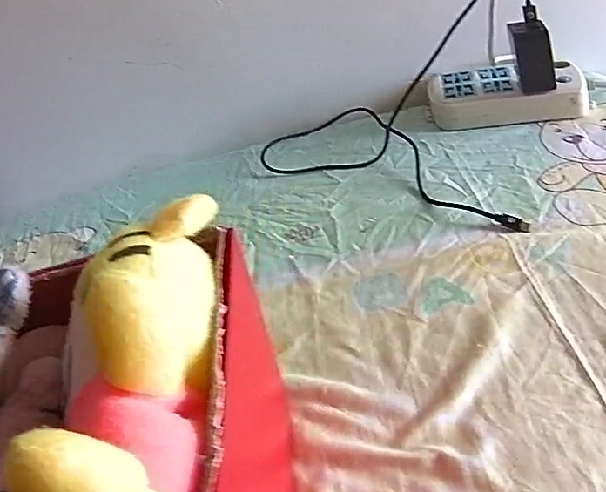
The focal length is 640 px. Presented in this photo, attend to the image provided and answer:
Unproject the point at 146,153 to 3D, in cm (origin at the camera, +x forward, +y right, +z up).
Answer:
(75.1, -18.1, 11.2)

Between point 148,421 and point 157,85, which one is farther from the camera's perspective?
point 157,85

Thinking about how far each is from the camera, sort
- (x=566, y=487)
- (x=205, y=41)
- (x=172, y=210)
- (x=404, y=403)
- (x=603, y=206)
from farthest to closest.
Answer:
(x=205, y=41) > (x=603, y=206) > (x=404, y=403) > (x=566, y=487) > (x=172, y=210)

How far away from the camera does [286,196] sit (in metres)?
0.626

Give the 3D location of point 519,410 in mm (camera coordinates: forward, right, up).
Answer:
(349, 125, -89)

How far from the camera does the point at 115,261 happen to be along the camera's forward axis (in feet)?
0.828

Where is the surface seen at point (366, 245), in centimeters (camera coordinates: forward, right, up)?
(52.4, 5.1, 0.1)

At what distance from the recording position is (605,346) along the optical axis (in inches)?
14.70

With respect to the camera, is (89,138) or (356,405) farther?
(89,138)

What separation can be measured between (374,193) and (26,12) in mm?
427

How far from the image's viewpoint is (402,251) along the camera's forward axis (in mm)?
505

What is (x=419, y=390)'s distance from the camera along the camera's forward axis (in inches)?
14.97

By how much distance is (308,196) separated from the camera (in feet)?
2.017

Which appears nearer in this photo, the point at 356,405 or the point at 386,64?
the point at 356,405

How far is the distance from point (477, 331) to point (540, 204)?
0.166 m

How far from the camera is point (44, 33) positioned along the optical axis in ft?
2.178

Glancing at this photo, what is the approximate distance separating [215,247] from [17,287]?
0.106 metres

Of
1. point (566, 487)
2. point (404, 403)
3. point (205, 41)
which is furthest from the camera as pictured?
point (205, 41)

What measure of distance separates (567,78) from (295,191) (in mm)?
313

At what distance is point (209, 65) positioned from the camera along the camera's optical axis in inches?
27.74

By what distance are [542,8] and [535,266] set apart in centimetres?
38.9

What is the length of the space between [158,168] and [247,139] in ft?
0.364

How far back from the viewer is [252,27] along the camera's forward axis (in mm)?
686
